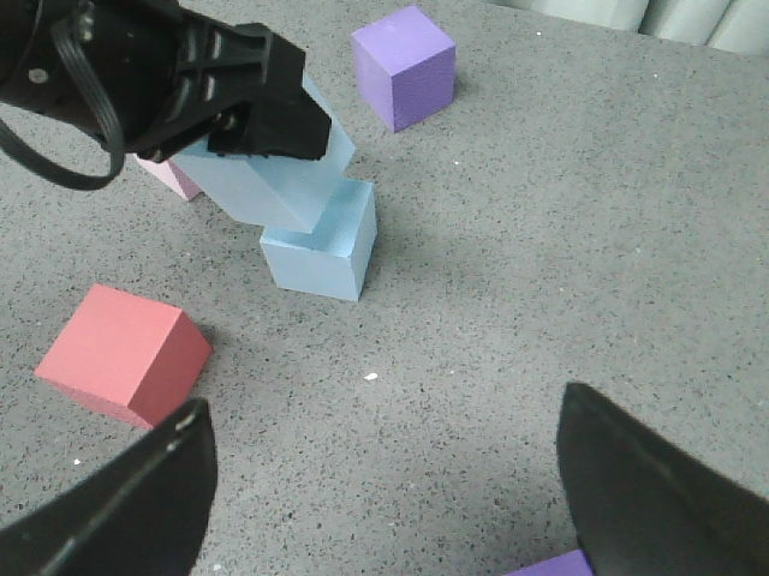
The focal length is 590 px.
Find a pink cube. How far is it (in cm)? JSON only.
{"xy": [129, 357], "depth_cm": 33.1}
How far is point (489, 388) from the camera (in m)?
0.38
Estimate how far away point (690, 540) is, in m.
0.07
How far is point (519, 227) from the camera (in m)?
0.44
